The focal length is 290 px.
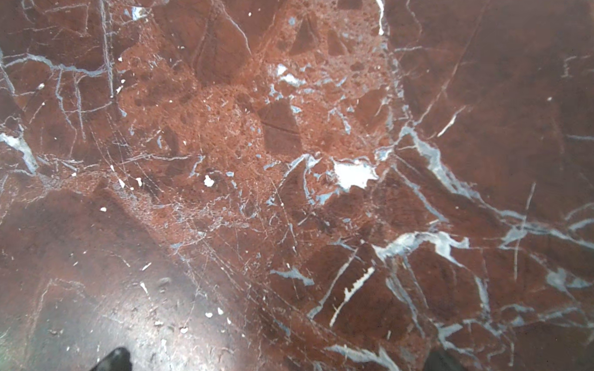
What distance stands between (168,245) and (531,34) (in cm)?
21.7

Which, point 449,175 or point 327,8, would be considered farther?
point 327,8

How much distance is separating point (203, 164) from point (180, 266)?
5.4 cm

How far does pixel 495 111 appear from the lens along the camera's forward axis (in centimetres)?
15.6

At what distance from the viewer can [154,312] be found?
147 mm

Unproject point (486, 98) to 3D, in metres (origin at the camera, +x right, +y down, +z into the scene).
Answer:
(0.095, -0.041, 0.158)

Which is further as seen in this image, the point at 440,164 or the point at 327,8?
the point at 327,8

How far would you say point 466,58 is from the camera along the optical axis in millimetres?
164

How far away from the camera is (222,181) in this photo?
0.160 meters

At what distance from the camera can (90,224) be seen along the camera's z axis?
0.161m

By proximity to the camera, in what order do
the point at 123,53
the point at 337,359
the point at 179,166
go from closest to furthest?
the point at 337,359
the point at 179,166
the point at 123,53

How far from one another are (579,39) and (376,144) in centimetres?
11.1

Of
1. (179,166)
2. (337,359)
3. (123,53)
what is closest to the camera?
(337,359)

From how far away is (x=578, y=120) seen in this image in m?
0.152

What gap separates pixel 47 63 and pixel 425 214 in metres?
0.253

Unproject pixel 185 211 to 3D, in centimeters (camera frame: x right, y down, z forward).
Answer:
(-6.2, 1.3, 15.8)

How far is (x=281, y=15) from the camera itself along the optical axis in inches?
7.11

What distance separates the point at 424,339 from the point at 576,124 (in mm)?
120

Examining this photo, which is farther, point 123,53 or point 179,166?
point 123,53

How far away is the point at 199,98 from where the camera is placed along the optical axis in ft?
0.568

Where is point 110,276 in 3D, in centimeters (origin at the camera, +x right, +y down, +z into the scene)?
(-10.3, 4.7, 15.3)

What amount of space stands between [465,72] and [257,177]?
0.120 metres

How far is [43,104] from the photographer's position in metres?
0.182
